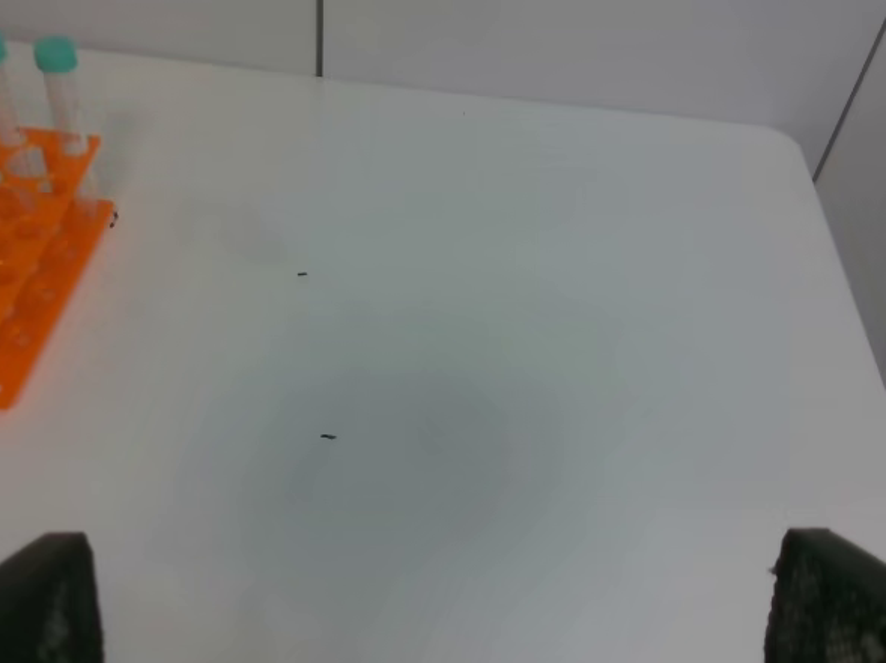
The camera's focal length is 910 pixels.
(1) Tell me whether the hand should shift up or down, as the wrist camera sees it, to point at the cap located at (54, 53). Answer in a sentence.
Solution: Nudge it up.
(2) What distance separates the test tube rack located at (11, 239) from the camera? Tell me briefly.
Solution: Estimated at 476 millimetres.
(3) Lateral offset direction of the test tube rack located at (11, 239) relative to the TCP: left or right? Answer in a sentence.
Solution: That's left.
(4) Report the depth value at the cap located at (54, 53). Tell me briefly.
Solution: Approximately 482 millimetres.
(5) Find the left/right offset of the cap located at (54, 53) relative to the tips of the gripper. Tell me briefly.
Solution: Around 174 millimetres left.
